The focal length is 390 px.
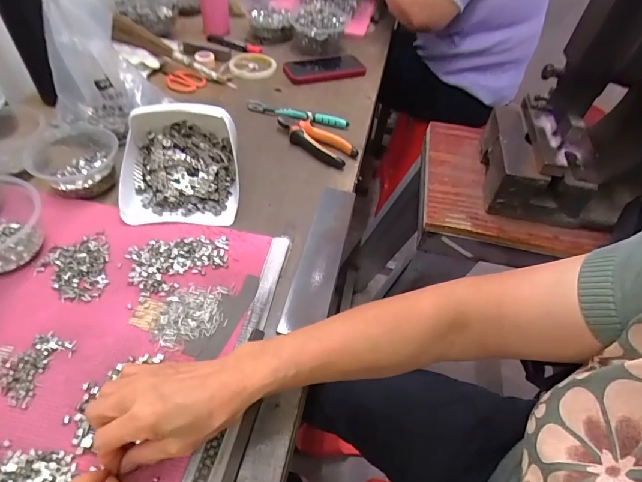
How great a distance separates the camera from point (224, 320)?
1.370ft

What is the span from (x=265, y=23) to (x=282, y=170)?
498 millimetres

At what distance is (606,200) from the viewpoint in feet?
1.939

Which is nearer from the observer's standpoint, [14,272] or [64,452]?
[64,452]

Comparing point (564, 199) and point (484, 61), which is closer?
point (564, 199)

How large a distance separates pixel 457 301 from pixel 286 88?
1.937 ft

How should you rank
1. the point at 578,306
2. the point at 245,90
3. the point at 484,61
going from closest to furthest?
1. the point at 578,306
2. the point at 245,90
3. the point at 484,61

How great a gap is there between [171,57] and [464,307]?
2.424 ft

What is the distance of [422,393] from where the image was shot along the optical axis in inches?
20.76

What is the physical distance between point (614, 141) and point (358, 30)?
670mm

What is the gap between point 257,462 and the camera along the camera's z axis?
0.341 m

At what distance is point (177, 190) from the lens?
52.6cm

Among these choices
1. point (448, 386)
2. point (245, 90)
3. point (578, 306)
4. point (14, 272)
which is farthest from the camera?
point (245, 90)

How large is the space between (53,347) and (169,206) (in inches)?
8.48

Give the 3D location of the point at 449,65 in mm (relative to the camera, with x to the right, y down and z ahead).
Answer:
(354, -483, 1110)

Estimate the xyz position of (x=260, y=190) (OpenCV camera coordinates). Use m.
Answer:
(-0.088, -0.073, 0.570)

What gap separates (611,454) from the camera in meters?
0.247

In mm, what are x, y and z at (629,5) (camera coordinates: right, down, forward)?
(352, -268, 466)

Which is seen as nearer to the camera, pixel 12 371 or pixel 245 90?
pixel 12 371

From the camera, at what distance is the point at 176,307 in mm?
421

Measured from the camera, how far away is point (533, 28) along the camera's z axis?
3.412ft

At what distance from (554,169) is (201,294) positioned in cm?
50.8

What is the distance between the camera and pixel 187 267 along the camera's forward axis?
0.458 m
